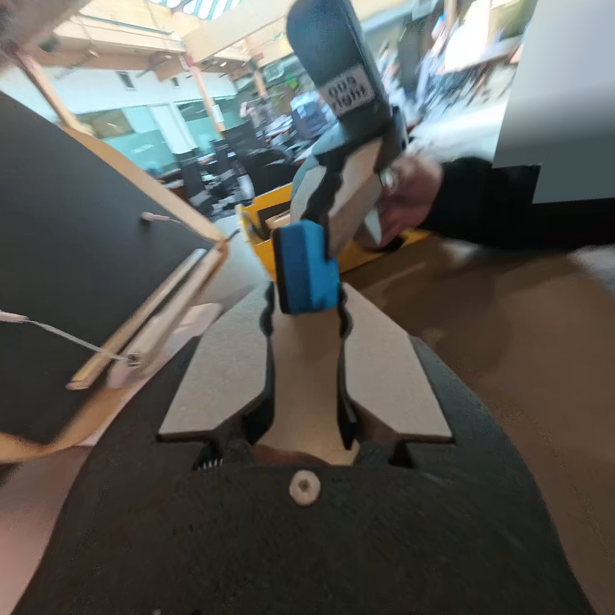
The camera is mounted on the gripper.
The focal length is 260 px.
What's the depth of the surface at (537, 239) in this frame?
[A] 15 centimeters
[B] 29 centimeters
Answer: B
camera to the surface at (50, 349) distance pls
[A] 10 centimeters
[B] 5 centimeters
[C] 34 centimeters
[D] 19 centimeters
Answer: D
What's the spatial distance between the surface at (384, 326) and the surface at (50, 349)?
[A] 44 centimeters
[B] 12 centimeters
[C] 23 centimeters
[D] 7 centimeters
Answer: C
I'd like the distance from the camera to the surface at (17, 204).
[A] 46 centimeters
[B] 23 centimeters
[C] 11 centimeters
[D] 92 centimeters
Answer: B
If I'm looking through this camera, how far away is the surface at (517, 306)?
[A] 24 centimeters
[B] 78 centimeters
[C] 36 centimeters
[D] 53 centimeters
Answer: A
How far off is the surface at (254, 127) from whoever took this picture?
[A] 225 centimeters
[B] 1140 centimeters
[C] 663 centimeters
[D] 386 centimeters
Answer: A
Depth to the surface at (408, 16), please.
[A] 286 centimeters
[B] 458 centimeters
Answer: B
